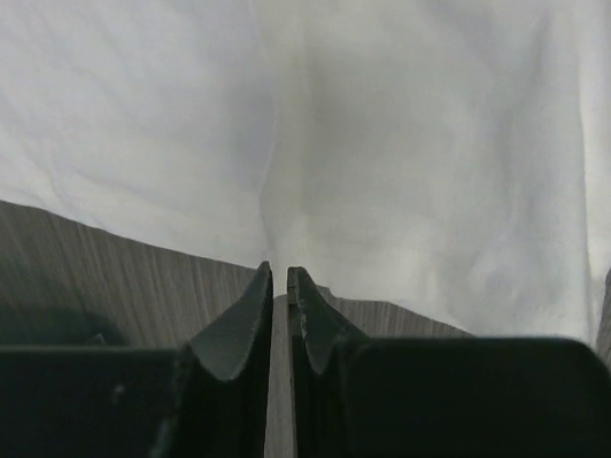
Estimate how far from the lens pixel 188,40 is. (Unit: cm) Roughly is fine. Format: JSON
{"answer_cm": 16}
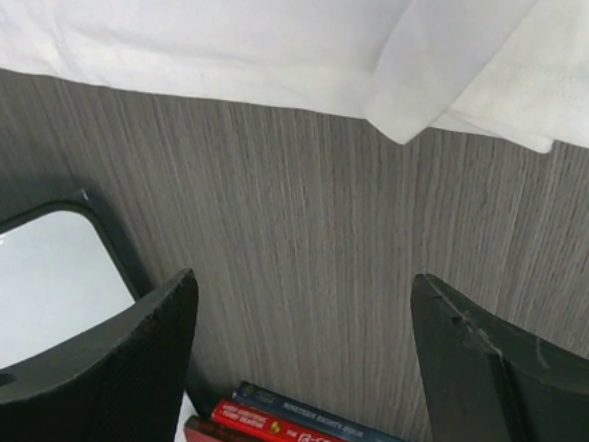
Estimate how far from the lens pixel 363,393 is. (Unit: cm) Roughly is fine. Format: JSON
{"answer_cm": 36}
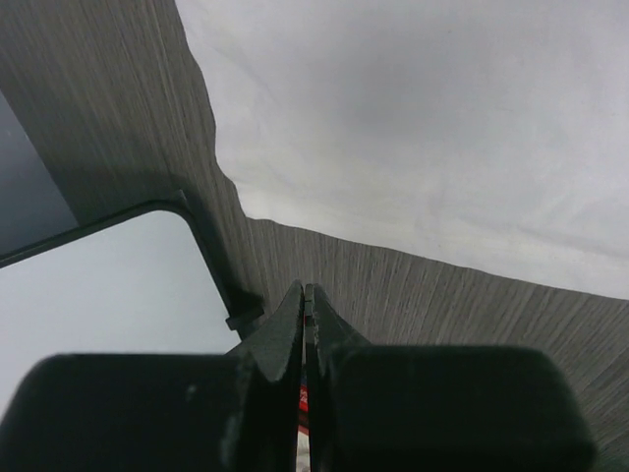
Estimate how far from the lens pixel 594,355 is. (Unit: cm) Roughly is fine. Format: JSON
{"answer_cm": 19}
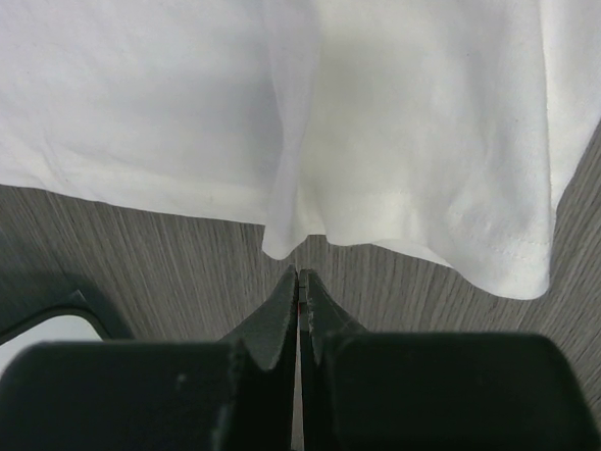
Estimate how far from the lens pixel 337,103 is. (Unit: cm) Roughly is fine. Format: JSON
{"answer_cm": 15}
